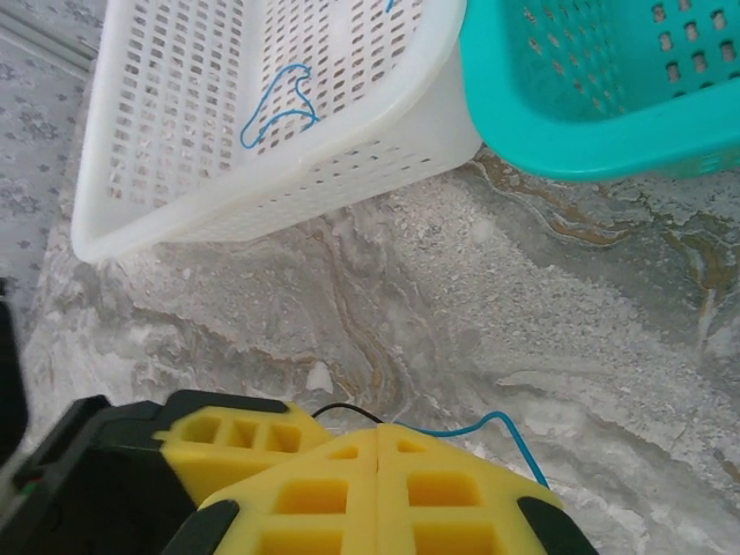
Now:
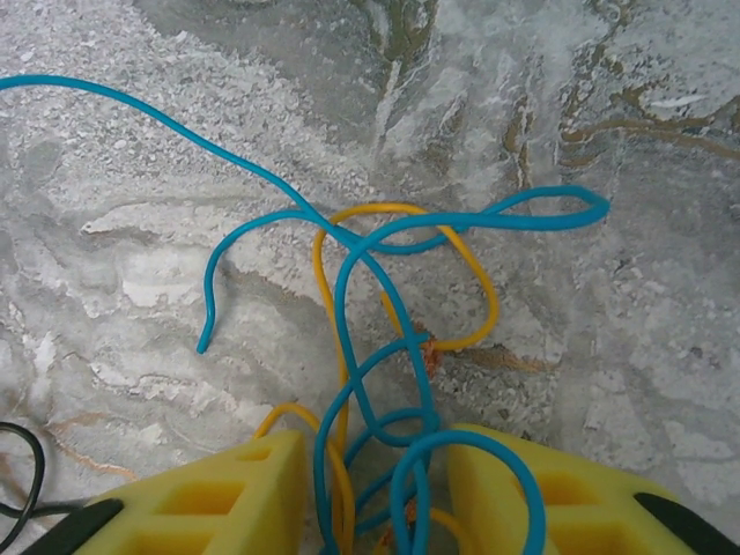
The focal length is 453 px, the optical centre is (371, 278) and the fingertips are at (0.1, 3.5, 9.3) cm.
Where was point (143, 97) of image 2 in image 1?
[529, 305]
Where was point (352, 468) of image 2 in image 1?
out of view
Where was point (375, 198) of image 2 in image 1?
[702, 383]
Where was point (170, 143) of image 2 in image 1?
[549, 335]
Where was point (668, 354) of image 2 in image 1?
out of view
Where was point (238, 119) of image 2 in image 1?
[594, 322]
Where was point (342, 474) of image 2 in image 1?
out of view
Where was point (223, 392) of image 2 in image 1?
[598, 496]
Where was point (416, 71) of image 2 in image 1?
[729, 296]
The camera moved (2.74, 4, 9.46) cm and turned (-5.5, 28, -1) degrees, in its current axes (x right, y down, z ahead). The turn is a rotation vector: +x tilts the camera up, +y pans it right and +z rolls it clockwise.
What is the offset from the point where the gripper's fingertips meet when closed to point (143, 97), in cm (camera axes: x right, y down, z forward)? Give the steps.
In image 1: (529, 305)
Lens distortion: small
Without the rotation = (529, 305) rotated by (5.5, -28, 1) degrees = (301, 261)
Parallax in y = 261 - 97 = 164 px
Pixels from centre = 261 - 278 = -17 px
Depth = (focal length × move down - pixels from centre × move ahead) / parallax = (453 × 4 - (-17) × 9.46) / 164 = (1812 - (-160.82)) / 164 = 1972.82 / 164 = 12.0 cm
Right of the camera = (x - centre x) × depth / focal length = (143 - 371) × 12.0 / 453 = -6.0 cm
Down from the camera = (y - centre y) × depth / focal length = (97 - 278) × 12.0 / 453 = -4.8 cm
From the fingertips = (right, down, depth) - fingertips = (-6.0, -4.8, 12.0) - (0.1, 3.5, 9.3) = (-6.1, -8.3, 2.7) cm
Would closing now pinch that exact spot? no
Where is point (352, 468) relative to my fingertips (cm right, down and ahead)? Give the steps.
In image 1: out of view, so can't triangulate
Depth ≈ 9.8 cm
Right of the camera = (x - centre x) × depth / focal length = (352 - 371) × 9.8 / 453 = -0.4 cm
Down from the camera = (y - centre y) × depth / focal length = (468 - 278) × 9.8 / 453 = 4.1 cm
From the fingertips = (right, down, depth) - fingertips = (-0.4, 4.1, 9.8) - (0.1, 3.5, 9.3) = (-0.5, 0.6, 0.5) cm
Would closing now pinch that exact spot? yes
